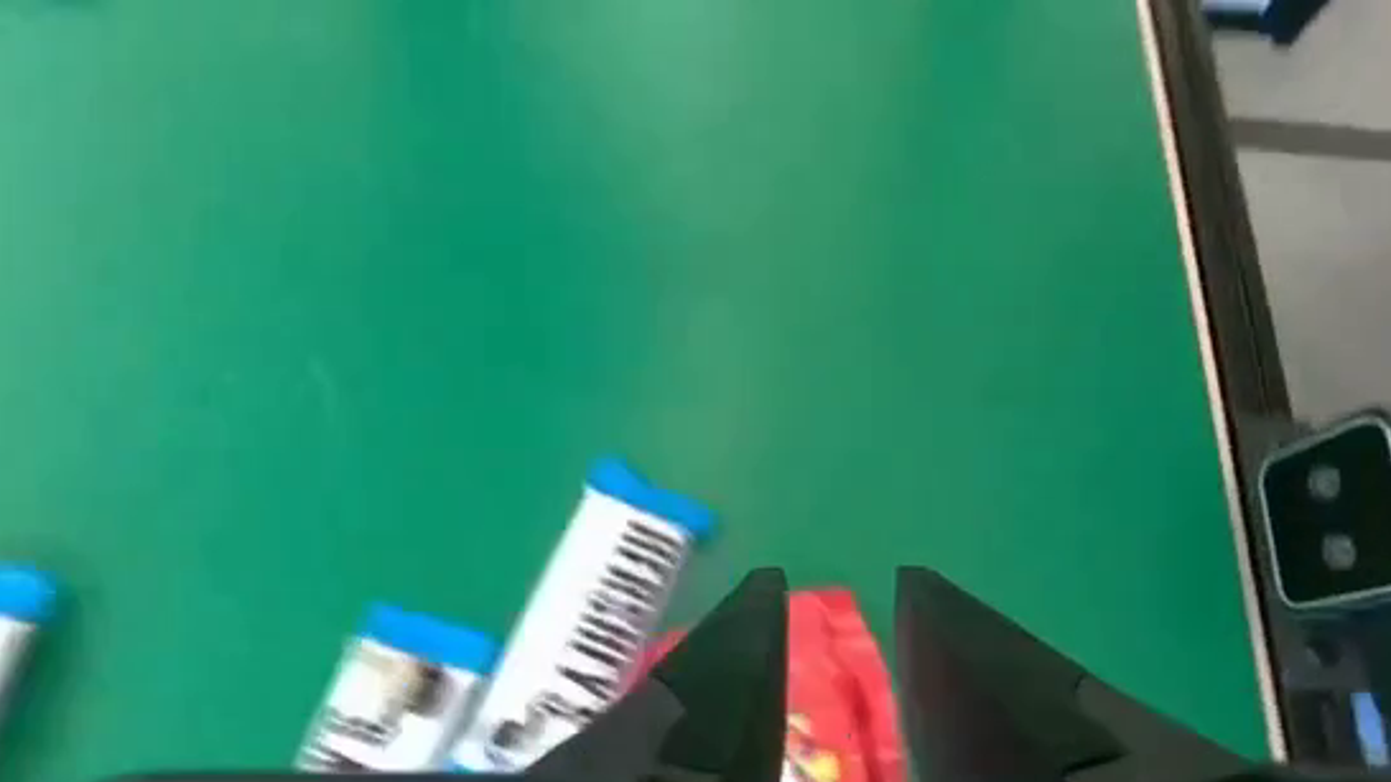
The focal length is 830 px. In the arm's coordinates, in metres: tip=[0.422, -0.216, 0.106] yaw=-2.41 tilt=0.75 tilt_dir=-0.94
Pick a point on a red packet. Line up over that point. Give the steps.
Red packet: pixel (829, 739)
Spot straight below the gripper: (778, 704)
Gap right in the picture ≈ 0.011 m
Gap up in the picture ≈ -0.010 m
Picture right, in the arm's axes = (cos(yaw), sin(yaw)) = (cos(-2.41), sin(-2.41)) = (-0.744, -0.668)
Picture up, in the arm's axes = (-sin(yaw), cos(yaw)) = (0.668, -0.744)
Move = gap right × picture right + gap up × picture up = 0.011 × (-0.744, -0.668) + (-0.010) × (0.668, -0.744) = (-0.015, 0.000) m
Goal = tip + move = (0.422, -0.216) + (-0.015, 0.000) = (0.407, -0.216) m
Length of the move = √((-0.015)² + 0.000²) = 0.015 m
Lined up before moving (within 0.02 m)? 0.015 < 0.02, so yes
